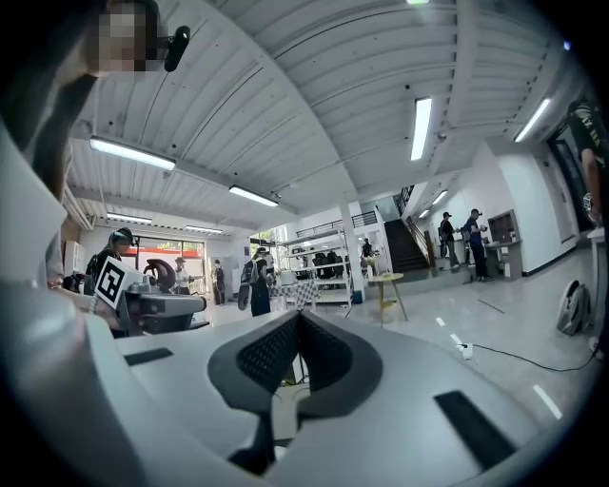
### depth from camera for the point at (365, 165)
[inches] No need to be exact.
102 inches

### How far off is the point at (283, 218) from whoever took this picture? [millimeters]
4612 millimeters

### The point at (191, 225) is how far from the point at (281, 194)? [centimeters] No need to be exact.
278 centimeters

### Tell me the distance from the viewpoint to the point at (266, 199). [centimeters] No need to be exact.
279 centimeters

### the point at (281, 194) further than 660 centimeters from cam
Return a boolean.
false

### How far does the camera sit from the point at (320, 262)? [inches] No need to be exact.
158 inches

